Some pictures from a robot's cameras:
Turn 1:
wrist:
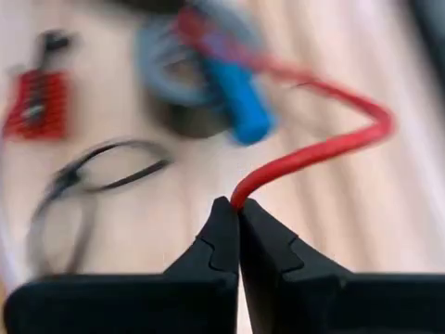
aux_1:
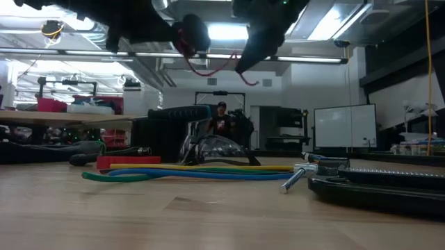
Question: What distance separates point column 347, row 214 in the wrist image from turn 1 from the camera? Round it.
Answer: 30 centimeters

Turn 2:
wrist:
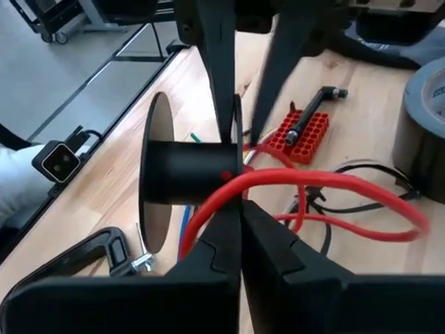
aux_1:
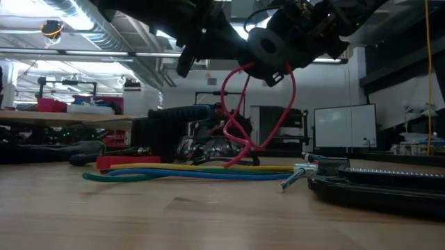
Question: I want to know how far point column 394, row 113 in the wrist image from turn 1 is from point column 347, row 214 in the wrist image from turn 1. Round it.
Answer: 14 centimeters

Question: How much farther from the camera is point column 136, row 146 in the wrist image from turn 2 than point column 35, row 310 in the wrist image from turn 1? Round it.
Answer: 39 centimeters

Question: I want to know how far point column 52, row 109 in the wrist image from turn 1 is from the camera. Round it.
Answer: 26 centimeters

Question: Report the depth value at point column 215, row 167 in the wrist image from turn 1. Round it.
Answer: 29 centimeters

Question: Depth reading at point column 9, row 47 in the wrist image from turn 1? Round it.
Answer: 29 centimeters

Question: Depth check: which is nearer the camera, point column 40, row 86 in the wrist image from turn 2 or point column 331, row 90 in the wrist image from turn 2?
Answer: point column 331, row 90 in the wrist image from turn 2

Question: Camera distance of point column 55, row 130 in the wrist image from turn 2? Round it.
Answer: 207 centimeters

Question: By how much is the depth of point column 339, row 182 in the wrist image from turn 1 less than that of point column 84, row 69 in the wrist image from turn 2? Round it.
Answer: 225 centimeters

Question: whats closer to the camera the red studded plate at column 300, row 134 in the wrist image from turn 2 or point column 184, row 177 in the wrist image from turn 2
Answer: point column 184, row 177 in the wrist image from turn 2

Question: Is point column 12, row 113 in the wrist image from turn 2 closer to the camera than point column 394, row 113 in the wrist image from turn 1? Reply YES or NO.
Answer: NO

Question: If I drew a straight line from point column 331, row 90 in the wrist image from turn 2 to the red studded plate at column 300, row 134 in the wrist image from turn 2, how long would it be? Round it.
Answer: 8 centimeters

